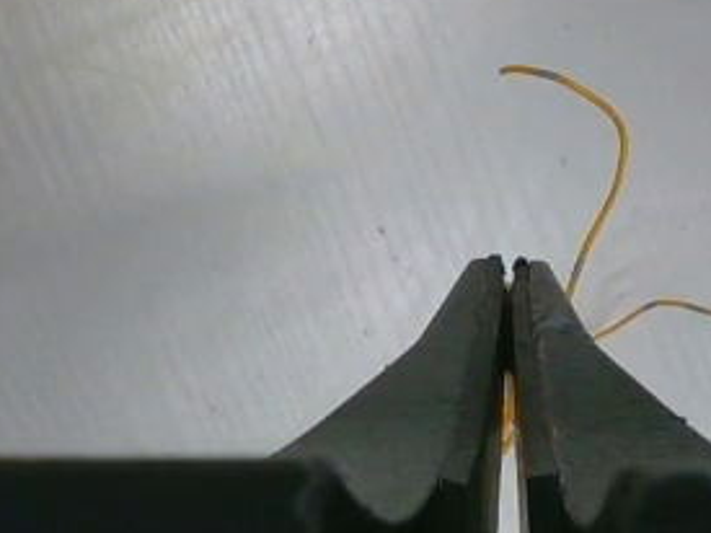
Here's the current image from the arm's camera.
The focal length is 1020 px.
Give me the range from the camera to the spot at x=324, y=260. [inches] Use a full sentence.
The depth of the spot at x=324, y=260 is 9.9 inches.
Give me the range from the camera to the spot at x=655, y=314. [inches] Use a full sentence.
The depth of the spot at x=655, y=314 is 11.2 inches.
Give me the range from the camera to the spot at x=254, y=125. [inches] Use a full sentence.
The depth of the spot at x=254, y=125 is 9.5 inches.
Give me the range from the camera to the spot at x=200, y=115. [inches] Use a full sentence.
The depth of the spot at x=200, y=115 is 9.3 inches.
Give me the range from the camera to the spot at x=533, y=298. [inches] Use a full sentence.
The depth of the spot at x=533, y=298 is 4.8 inches.
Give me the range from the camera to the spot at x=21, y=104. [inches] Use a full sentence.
The depth of the spot at x=21, y=104 is 8.9 inches.
